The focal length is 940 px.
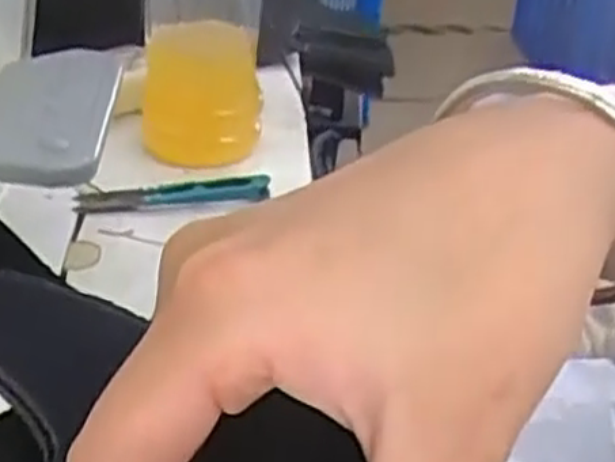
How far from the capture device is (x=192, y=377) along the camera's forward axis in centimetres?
15.7

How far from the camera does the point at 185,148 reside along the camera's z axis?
523 millimetres

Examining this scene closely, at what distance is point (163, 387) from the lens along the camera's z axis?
16.0 cm

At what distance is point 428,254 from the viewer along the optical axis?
6.59 inches

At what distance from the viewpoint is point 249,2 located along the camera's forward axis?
60.9 cm

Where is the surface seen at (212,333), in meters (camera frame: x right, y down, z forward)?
(-0.016, 0.017, 0.156)

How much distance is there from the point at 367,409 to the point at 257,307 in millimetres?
27

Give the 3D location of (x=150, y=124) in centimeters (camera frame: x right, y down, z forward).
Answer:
(-8.6, -5.8, 51.0)

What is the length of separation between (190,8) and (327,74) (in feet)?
0.66

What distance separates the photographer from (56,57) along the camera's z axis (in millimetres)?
380

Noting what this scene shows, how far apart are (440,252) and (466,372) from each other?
0.02 meters

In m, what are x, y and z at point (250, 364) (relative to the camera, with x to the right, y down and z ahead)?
(-0.010, 0.022, 0.157)

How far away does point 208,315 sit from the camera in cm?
15.7

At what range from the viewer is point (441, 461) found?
0.540 feet

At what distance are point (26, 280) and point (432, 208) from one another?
13.8 centimetres

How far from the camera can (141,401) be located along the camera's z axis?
16.2cm
